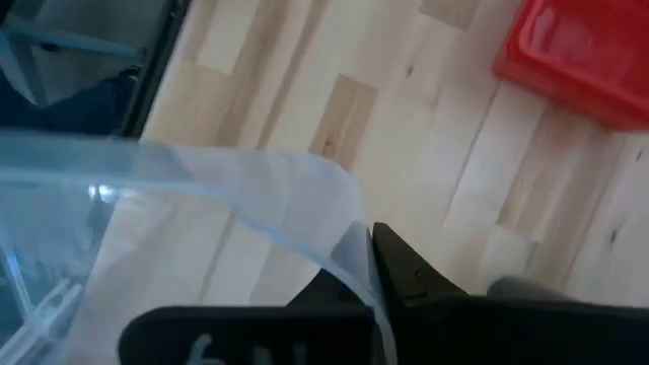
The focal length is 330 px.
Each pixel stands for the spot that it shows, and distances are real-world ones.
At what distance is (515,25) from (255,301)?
0.31 meters

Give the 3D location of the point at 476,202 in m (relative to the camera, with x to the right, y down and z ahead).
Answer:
(0.136, 0.016, 0.295)

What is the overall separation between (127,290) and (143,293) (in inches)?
0.61

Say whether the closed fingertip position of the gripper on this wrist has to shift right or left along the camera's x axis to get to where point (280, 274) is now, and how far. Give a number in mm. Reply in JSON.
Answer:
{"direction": "left", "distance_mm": 52}

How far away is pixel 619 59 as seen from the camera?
0.936 ft

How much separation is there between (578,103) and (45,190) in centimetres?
47.5

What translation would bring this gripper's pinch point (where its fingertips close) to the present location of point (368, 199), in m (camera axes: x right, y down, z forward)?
(0.028, -0.005, 0.188)

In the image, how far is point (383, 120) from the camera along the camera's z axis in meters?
0.29

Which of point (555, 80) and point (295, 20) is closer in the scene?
point (555, 80)

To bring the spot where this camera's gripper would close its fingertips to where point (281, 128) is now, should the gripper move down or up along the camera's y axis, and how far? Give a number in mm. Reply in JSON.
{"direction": "up", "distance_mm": 69}

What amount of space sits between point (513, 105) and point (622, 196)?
127 millimetres

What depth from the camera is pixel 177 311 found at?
0.04m

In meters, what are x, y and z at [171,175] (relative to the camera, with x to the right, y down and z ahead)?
(-0.141, -0.007, 0.299)

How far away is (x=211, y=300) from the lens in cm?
30.2

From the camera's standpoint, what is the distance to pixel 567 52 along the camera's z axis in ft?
0.94

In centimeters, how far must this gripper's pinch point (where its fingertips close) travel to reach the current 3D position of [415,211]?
20.0

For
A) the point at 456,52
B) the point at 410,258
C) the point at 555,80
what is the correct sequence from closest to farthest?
the point at 410,258
the point at 555,80
the point at 456,52

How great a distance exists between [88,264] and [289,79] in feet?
0.83

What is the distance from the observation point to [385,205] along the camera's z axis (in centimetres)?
29.7

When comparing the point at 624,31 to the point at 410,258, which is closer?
the point at 410,258

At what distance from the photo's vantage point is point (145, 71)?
0.979 ft

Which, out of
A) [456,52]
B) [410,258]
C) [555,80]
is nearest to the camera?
[410,258]

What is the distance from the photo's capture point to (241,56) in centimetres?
29.6

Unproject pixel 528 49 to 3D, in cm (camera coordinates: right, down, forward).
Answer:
(13.9, -9.2, 22.3)

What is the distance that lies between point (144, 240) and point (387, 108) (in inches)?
10.00

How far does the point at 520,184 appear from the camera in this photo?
0.962ft

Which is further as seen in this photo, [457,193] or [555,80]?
[457,193]
